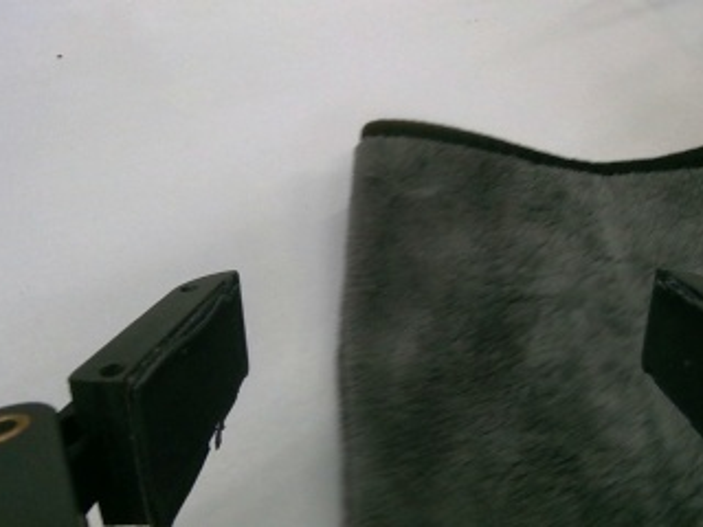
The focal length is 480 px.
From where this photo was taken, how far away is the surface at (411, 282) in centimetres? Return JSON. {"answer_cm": 18.1}
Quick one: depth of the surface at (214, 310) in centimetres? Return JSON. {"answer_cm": 8.6}
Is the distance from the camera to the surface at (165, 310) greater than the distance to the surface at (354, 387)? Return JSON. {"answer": false}
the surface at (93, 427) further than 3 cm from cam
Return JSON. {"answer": true}
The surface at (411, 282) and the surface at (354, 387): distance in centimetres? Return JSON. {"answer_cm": 4.7}
